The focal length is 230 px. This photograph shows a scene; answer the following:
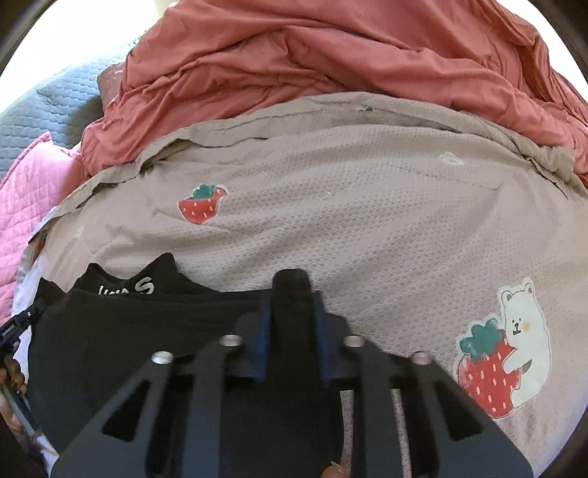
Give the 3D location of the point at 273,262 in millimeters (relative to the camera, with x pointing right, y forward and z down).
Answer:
(-13, 166, 15)

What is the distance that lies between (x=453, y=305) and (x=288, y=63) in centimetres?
38.9

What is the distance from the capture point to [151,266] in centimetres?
17.4

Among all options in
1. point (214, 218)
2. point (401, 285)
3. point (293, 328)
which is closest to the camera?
point (293, 328)

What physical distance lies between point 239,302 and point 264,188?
4.52 inches

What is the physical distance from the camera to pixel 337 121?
0.251 meters

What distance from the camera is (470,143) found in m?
0.192

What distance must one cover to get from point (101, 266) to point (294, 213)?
0.806ft

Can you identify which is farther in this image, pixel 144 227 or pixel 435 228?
pixel 144 227

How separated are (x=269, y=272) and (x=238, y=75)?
334 mm

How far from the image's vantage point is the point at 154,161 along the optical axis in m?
0.320

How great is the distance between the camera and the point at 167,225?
0.686ft

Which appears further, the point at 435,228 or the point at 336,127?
the point at 336,127

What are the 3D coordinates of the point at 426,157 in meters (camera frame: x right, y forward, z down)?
(0.147, 0.203, -0.092)

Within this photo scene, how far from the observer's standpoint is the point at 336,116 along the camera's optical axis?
0.251m

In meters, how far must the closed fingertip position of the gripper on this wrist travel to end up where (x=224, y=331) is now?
0.048

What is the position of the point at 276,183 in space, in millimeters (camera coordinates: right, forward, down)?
(-15, 213, -57)

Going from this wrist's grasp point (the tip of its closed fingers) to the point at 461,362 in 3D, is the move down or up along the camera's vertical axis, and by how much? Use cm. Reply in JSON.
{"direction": "down", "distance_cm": 3.6}

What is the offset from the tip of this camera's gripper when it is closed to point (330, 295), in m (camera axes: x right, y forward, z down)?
(0.024, 0.014, -0.002)

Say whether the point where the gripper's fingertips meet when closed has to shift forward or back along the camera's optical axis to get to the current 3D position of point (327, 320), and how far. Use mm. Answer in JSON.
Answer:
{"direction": "back", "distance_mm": 33}

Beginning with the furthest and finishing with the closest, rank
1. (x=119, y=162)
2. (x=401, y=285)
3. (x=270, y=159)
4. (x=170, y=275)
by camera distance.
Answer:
(x=119, y=162) > (x=270, y=159) > (x=170, y=275) > (x=401, y=285)

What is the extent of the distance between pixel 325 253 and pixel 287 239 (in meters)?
0.032

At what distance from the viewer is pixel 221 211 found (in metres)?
0.204

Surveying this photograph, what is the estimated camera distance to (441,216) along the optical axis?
156 mm

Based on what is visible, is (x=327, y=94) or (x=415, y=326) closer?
(x=415, y=326)

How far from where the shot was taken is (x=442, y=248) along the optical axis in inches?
5.50

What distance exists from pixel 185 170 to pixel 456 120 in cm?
37.2
